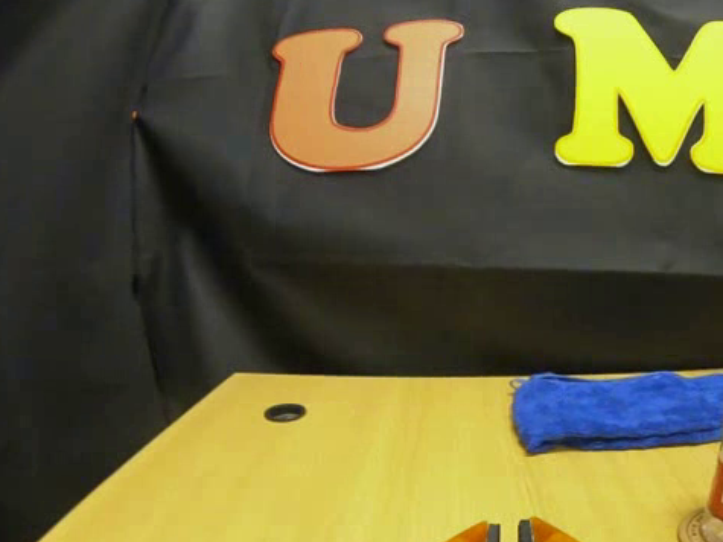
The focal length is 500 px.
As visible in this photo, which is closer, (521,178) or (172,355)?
(521,178)

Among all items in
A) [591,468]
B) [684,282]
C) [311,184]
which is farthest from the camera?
[311,184]

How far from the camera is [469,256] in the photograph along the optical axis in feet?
2.105

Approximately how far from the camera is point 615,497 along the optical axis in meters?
0.328

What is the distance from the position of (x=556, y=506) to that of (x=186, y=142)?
0.785 metres

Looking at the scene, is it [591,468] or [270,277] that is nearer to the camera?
[591,468]

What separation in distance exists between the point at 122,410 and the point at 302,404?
1.185ft

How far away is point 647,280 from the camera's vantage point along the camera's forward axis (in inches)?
22.34

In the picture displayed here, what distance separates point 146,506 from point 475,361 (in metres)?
0.485

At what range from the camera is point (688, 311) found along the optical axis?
55.6cm

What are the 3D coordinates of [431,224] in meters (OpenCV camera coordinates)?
(0.094, -0.072, 0.660)

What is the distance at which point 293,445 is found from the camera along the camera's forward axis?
1.630 feet

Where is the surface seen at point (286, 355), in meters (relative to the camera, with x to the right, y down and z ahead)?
(-0.123, 0.147, 0.762)

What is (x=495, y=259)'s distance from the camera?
24.83 inches

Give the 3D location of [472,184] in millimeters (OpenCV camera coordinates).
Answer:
(146, -135, 645)

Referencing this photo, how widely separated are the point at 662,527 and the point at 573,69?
658 mm

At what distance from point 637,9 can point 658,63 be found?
0.378 ft

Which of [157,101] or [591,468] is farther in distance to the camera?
[157,101]

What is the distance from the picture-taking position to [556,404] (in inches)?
19.04

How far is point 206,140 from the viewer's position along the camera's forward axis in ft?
2.494

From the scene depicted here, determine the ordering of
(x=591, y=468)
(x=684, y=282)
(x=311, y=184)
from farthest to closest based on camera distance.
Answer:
1. (x=311, y=184)
2. (x=684, y=282)
3. (x=591, y=468)

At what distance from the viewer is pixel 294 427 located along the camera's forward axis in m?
0.542

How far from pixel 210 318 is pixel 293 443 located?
36.1 centimetres
